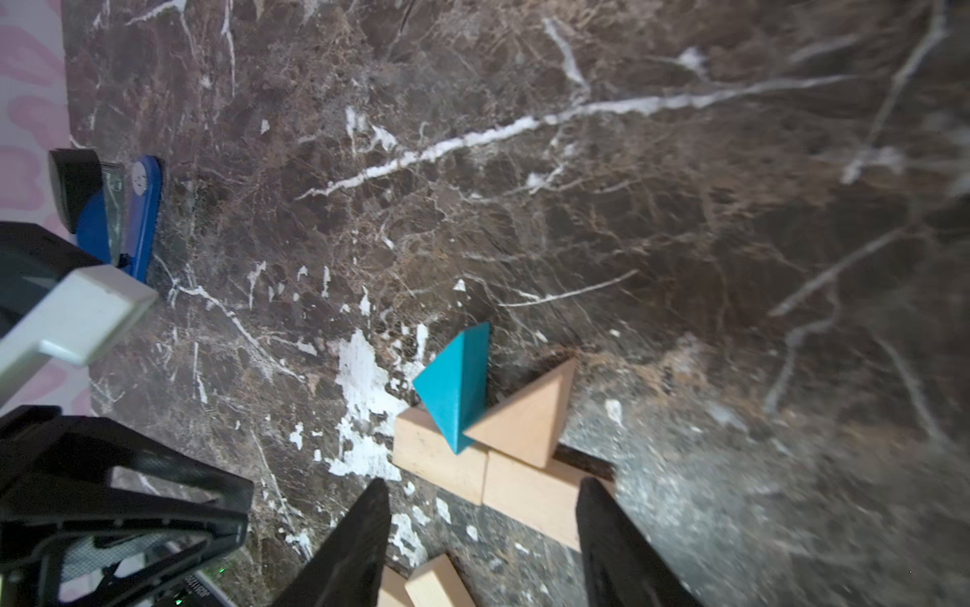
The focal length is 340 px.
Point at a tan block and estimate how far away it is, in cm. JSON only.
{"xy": [436, 587], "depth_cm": 19.5}
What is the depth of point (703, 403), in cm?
14.1
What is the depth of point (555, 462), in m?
0.168
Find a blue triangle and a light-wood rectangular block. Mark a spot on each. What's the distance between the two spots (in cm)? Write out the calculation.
Blue triangle: pixel (449, 384), depth: about 16.0 cm
Light-wood rectangular block: pixel (422, 451), depth: about 19.0 cm
Gap across the image: about 4.5 cm
Depth gap = 19.0 - 16.0 = 3.0 cm
Straight-line distance = sqrt(gap across the image^2 + depth gap^2) = sqrt(4.5^2 + 3.0^2) = 5.4 cm
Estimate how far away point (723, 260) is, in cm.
13.3
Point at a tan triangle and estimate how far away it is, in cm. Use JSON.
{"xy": [520, 426], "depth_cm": 14.7}
